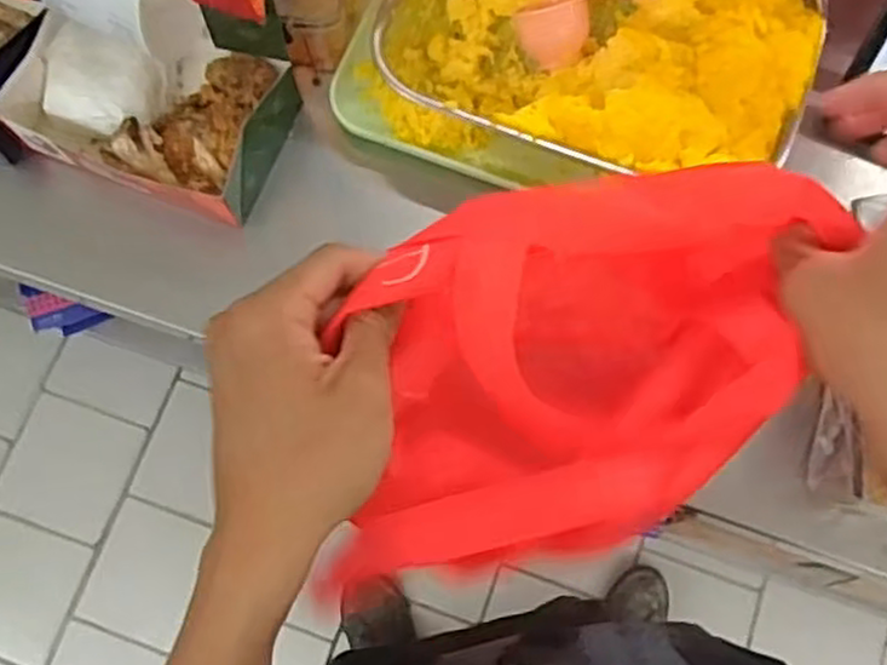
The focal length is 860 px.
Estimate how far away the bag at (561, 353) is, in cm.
34.9
